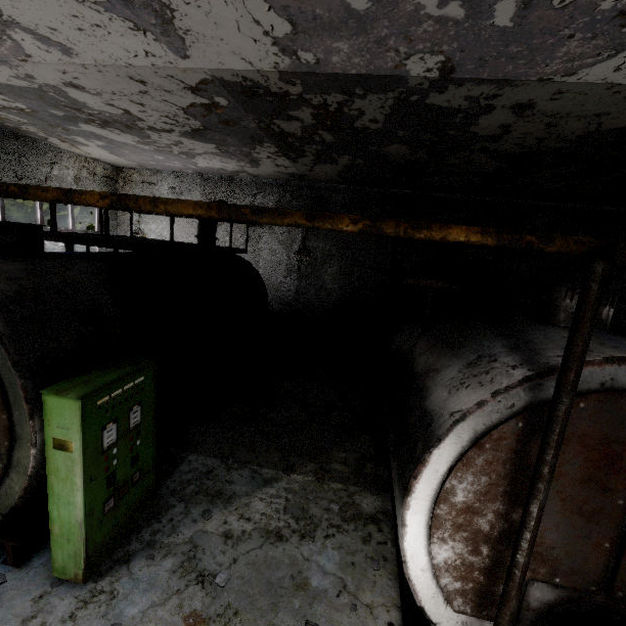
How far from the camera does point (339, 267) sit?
1436 cm

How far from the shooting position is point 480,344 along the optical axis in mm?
3781

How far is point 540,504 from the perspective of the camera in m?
2.39

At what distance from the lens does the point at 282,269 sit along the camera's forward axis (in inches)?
582

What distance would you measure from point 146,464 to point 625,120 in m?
9.48

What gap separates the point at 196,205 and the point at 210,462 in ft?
18.0

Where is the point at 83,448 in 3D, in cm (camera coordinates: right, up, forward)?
(-256, -151, 371)

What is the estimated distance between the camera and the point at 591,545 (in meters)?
2.88

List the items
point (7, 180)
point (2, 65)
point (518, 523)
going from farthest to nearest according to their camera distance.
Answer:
1. point (7, 180)
2. point (2, 65)
3. point (518, 523)

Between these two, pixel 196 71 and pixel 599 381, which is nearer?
pixel 599 381

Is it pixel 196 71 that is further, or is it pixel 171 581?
pixel 196 71

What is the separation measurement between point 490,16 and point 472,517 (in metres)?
5.07

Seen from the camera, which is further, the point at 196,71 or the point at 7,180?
the point at 7,180

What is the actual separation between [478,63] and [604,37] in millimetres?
1288

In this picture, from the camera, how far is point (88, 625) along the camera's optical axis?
144 inches

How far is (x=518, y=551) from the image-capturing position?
2.51 metres

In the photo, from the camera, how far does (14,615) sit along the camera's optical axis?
12.1 feet

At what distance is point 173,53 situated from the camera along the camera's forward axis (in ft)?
16.0

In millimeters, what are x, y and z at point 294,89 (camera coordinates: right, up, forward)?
(-325, 3866, 5586)

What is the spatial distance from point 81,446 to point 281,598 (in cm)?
303

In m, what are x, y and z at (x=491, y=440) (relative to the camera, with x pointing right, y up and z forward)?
(1.55, -1.10, 2.85)

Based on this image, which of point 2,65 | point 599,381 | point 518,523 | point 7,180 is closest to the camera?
point 599,381

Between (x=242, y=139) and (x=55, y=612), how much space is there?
377 inches
